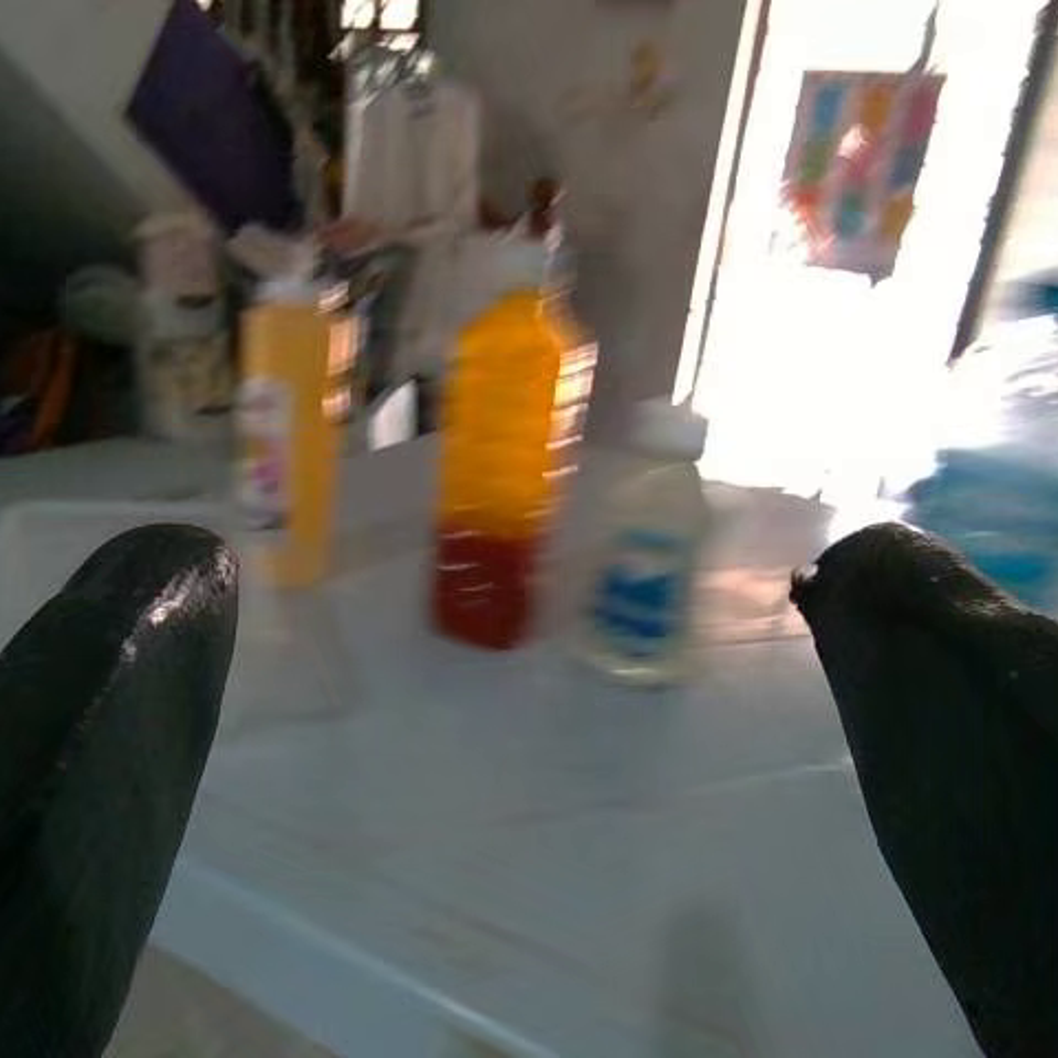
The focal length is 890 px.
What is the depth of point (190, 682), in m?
0.085
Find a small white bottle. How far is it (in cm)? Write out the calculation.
Pixel: (642, 583)
Edge pixels: (628, 681), (673, 407)
Apparent size = sqrt((673 - 628)^2 + (681 - 407)^2) = 278 px
Actual size ≈ 12.9 cm
Distance = focal length * actual size / apparent size = 890 * 12.9 / 278 = 41.3 cm
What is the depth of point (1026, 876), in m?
0.067
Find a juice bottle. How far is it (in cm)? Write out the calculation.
Pixel: (525, 362)
Edge pixels: (444, 431), (572, 457)
Apparent size = sqrt((572 - 444)^2 + (457 - 431)^2) = 131 px
Actual size ≈ 6.3 cm
Distance = focal length * actual size / apparent size = 890 * 6.3 / 131 = 42.8 cm
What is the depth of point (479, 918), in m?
0.258
